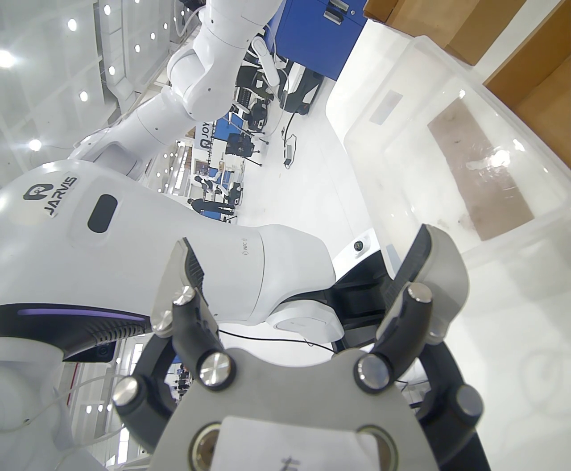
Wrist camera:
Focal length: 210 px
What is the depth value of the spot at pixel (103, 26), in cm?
321.0 cm
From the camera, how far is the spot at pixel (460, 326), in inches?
11.3 in
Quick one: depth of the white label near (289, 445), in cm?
4.6 cm
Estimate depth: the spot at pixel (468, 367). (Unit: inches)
10.6 in
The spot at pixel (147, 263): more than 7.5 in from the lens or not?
Yes
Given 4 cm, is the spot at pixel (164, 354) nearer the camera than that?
No
